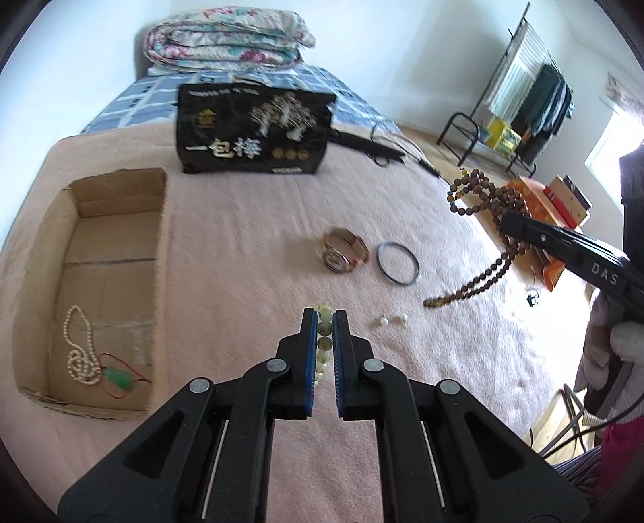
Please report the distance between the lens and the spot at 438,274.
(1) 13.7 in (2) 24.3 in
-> (1) 13.7 in
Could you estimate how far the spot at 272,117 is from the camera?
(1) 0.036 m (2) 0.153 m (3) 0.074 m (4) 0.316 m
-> (4) 0.316 m
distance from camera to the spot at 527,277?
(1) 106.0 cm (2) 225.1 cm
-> (1) 106.0 cm
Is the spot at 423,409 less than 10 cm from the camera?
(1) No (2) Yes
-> (2) Yes
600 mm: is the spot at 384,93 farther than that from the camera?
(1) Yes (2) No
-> (1) Yes
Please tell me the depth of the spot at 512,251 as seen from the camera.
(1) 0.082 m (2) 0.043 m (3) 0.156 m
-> (3) 0.156 m
